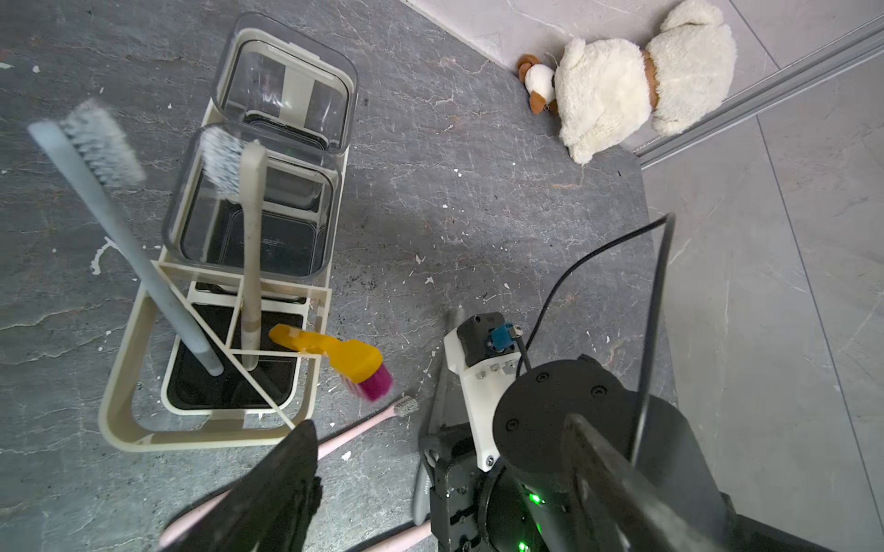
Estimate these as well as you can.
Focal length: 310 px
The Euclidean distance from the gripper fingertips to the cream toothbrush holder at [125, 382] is 14.0 cm.
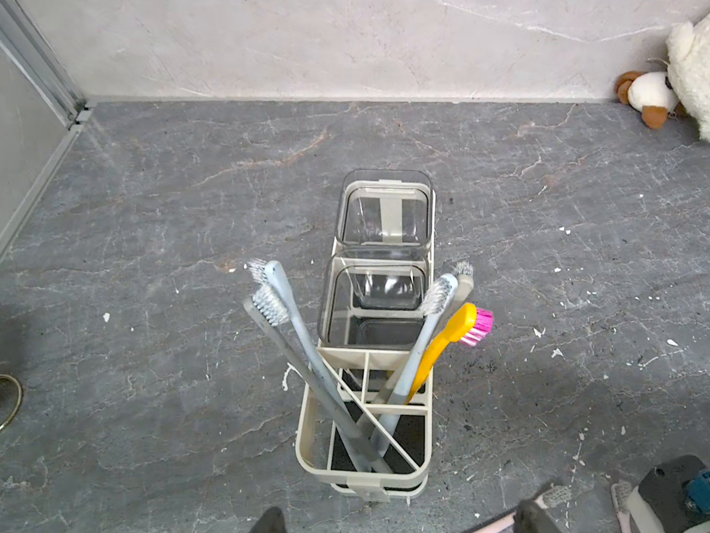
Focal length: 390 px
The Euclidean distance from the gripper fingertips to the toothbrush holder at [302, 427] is 15.1 cm.
